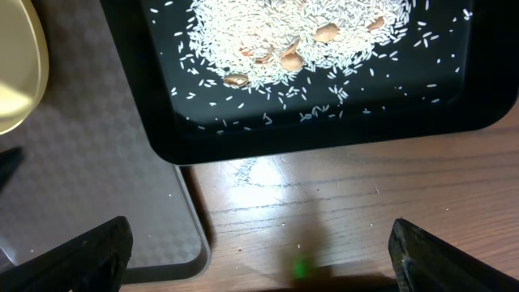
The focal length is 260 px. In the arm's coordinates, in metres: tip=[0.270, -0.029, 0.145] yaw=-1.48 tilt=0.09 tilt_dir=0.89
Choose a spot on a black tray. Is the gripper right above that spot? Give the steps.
Black tray: pixel (476, 92)
Where the gripper would land: (269, 122)
Error right in the image ~ 0.162 m
Error up in the image ~ 0.033 m
Image right, in the arm's axes = (cos(yaw), sin(yaw)) = (cos(-1.48), sin(-1.48)) = (0.091, -0.996)
Image up, in the arm's axes = (-sin(yaw), cos(yaw)) = (0.996, 0.091)
Move = error right * image right + error up * image up = 0.162 * (0.091, -0.996) + 0.033 * (0.996, 0.091) = (0.048, -0.158) m
Goal = tip + move = (0.270, -0.029) + (0.048, -0.158) = (0.318, -0.187) m
Length of the move = sqrt(0.048**2 + (-0.158)**2) = 0.165 m
Lined up (within 0.02 m)? 0.165 >= 0.02, so no
